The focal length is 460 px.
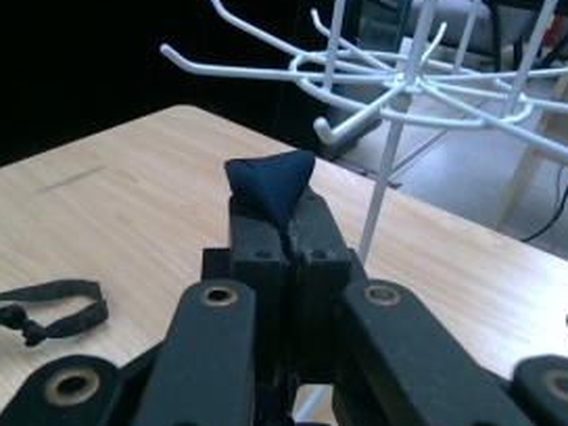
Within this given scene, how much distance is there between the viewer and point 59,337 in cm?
29.3

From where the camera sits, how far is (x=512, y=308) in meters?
0.393

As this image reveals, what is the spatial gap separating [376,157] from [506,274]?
1.598 metres

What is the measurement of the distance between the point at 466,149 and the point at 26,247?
2129 mm

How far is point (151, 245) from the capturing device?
0.397 metres

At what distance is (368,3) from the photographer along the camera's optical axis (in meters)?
1.478

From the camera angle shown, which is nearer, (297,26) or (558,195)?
(297,26)

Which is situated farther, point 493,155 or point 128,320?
point 493,155

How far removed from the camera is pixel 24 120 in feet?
3.676

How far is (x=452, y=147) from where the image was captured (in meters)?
2.186

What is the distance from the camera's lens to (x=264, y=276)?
0.080 m

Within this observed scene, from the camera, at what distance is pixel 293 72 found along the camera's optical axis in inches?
7.28

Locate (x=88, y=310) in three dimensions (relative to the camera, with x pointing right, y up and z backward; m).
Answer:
(-0.136, -0.068, -0.305)

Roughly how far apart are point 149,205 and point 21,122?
0.902 meters

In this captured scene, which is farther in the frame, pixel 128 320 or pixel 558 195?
pixel 558 195

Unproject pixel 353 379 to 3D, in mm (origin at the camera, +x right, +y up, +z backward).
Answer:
(11, -27, -76)

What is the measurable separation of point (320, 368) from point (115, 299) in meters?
0.293

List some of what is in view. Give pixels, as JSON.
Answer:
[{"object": "dark blue bow tie", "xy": [272, 182]}]
